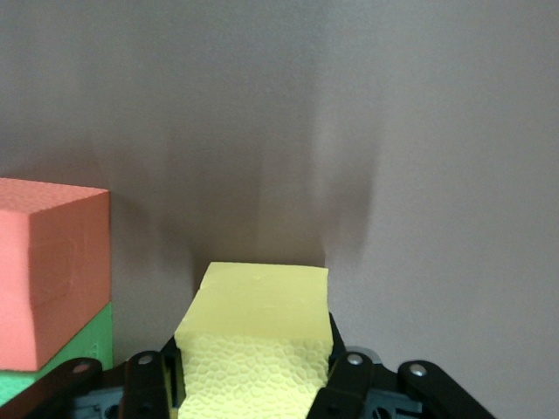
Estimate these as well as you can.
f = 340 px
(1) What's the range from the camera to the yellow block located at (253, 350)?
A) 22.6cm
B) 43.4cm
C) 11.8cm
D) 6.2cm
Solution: C) 11.8cm
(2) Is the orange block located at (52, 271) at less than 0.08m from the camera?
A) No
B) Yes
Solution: A) No
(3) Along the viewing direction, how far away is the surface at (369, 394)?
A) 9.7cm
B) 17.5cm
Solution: A) 9.7cm
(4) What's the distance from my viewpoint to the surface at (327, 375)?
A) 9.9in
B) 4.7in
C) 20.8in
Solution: B) 4.7in
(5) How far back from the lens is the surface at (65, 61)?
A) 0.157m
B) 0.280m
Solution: A) 0.157m
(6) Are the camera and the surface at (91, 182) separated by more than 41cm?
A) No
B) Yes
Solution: A) No
